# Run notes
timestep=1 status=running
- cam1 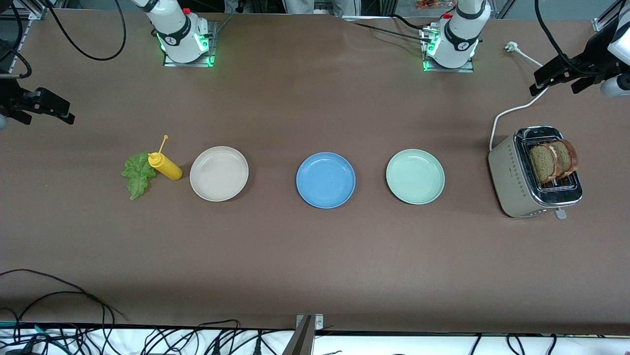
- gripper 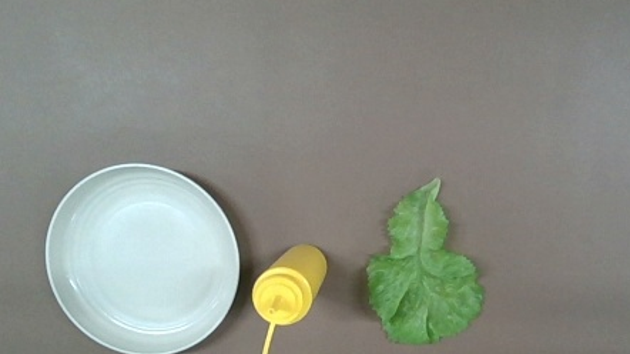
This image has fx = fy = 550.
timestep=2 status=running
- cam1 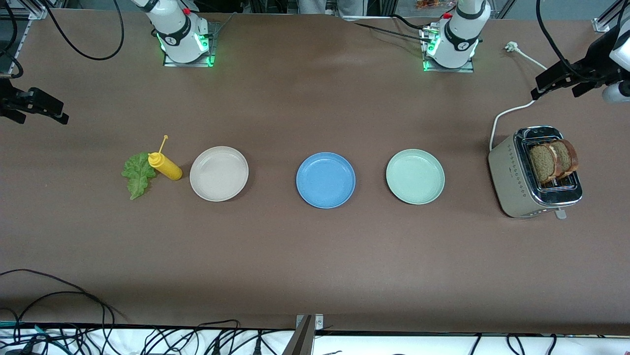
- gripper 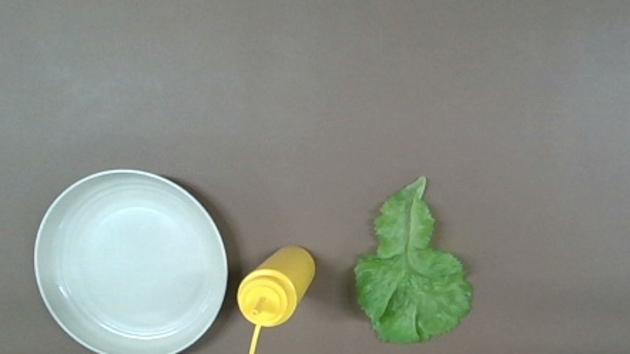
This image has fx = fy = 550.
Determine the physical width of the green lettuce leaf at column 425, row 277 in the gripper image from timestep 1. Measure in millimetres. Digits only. 95
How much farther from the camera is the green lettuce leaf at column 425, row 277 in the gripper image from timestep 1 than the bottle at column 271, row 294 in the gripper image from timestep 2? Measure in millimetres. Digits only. 133
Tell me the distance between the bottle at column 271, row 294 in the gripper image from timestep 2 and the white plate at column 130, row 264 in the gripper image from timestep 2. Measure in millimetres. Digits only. 234
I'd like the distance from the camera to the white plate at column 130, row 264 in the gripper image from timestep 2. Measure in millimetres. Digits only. 579
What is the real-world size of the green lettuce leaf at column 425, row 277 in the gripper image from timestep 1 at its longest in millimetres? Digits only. 142
